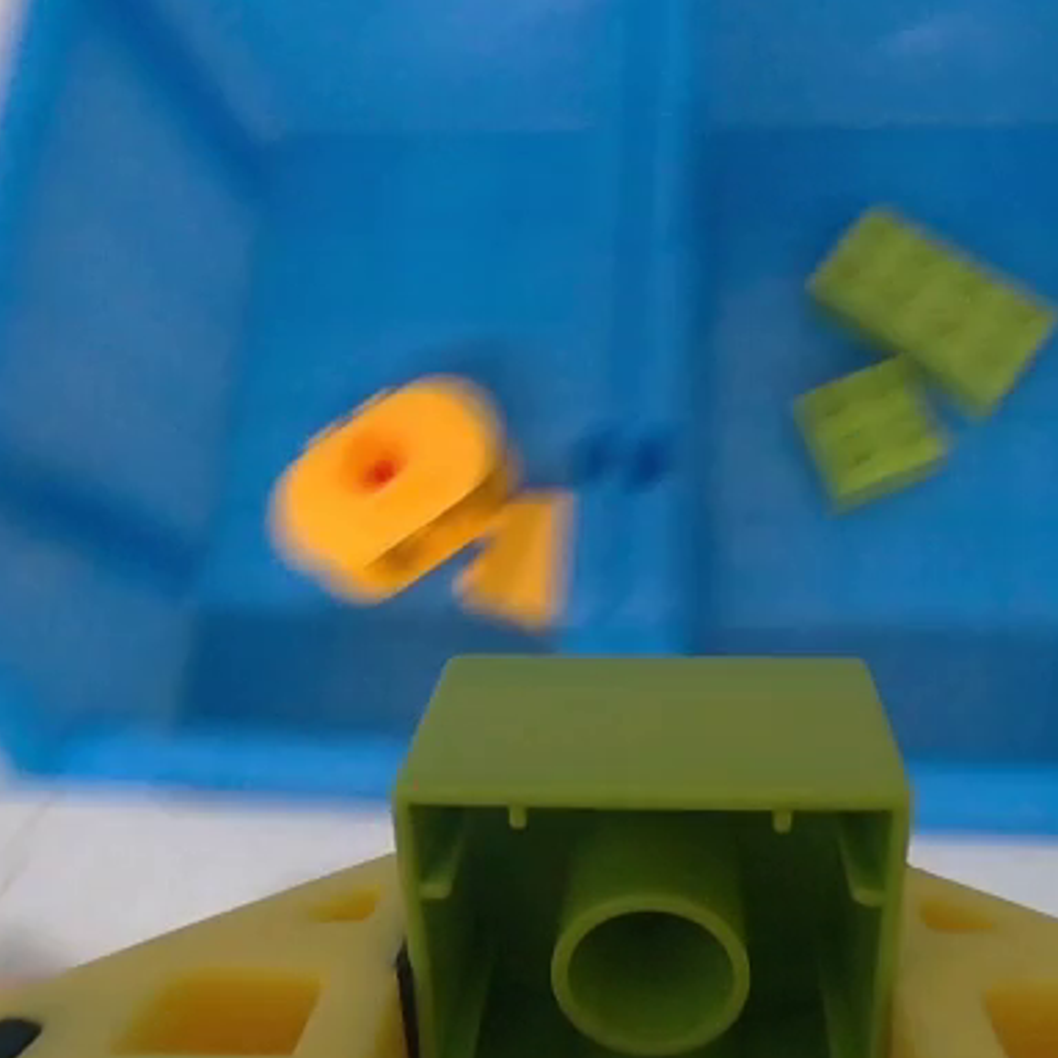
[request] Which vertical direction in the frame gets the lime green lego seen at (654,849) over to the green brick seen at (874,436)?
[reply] up
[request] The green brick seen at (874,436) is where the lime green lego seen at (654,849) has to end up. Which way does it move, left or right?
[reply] right
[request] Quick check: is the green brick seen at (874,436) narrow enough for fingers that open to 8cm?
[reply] yes
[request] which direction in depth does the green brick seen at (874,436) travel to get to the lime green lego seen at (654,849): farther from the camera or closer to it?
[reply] closer
